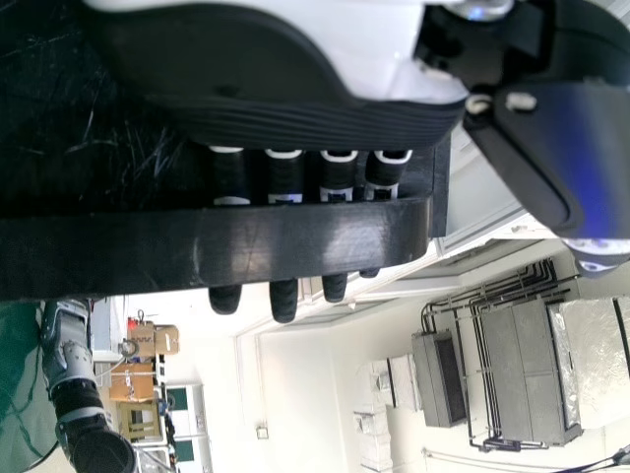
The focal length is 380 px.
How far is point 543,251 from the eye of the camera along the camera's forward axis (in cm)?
265.8

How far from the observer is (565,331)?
2191mm

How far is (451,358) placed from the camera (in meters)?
3.019

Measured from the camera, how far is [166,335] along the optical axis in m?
3.311

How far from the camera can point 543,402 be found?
7.200 feet
